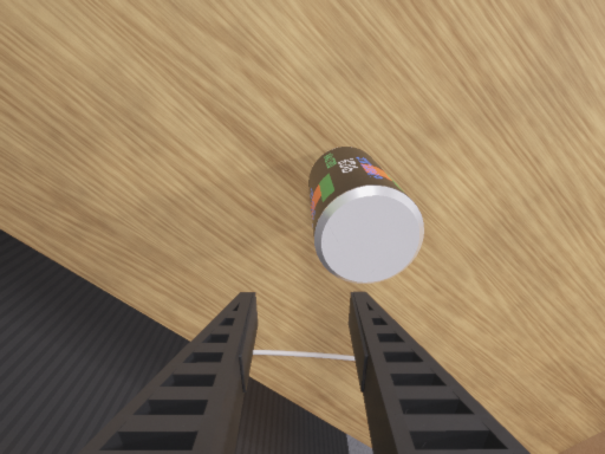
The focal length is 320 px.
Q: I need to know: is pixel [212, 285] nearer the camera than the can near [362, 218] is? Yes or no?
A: No.
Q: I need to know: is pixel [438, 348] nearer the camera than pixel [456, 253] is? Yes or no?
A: No.
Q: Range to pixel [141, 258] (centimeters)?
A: Roughly 33.0 cm.
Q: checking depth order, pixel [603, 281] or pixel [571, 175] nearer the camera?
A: Pixel [571, 175].
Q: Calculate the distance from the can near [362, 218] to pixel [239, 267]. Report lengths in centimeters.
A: Roughly 19.2 cm.
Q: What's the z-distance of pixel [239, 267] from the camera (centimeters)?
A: Roughly 33.6 cm.
